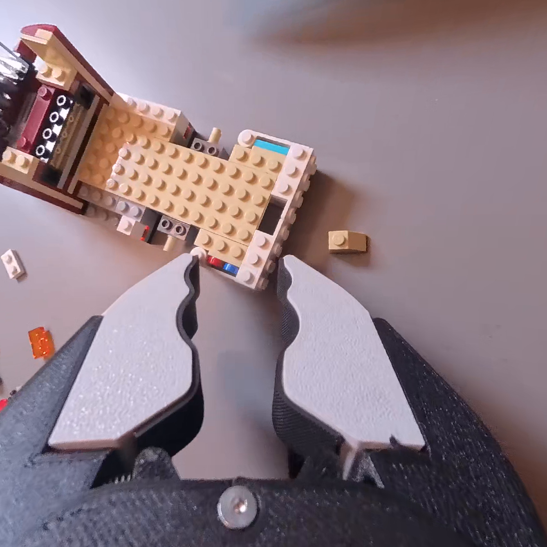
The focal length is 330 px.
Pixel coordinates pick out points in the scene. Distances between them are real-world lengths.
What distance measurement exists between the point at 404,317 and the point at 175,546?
12.7cm

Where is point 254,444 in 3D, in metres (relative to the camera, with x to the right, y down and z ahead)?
(-0.010, 0.079, 0.150)

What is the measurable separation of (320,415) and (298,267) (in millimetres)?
60

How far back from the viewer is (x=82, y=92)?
0.14 metres

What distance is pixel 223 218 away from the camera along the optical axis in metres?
0.14

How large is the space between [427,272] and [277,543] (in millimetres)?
127

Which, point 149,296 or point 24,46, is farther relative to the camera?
point 24,46

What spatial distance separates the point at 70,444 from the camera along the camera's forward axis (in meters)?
0.06

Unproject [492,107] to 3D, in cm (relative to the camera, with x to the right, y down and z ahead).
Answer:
(9.1, -7.0, 15.3)

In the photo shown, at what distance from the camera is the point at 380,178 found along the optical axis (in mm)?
156

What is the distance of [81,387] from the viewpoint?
6.8cm

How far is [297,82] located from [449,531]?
0.581 ft

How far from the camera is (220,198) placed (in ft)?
0.48

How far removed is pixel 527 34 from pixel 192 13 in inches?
6.26

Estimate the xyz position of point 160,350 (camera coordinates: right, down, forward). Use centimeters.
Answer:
(-2.9, 1.9, 7.9)

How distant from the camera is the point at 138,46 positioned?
0.18m

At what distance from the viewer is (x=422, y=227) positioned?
0.15 metres

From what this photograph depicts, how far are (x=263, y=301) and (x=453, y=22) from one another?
15.1 cm

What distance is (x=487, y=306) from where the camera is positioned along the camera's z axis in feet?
0.47
